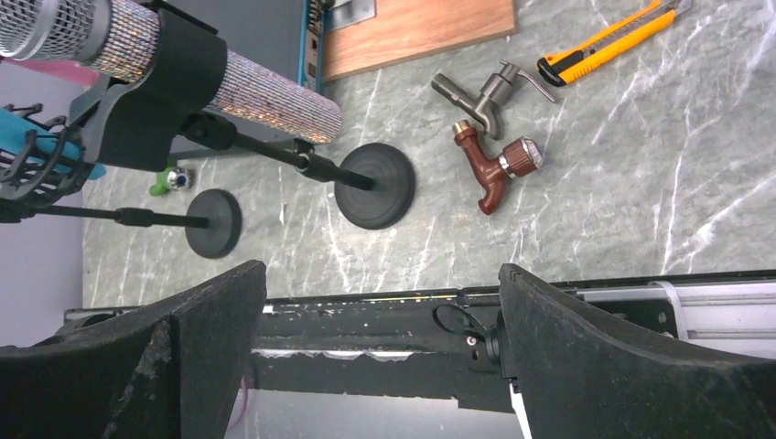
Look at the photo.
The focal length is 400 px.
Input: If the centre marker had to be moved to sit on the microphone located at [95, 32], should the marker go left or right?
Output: Left.
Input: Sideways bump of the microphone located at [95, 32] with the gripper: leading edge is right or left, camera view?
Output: Left.
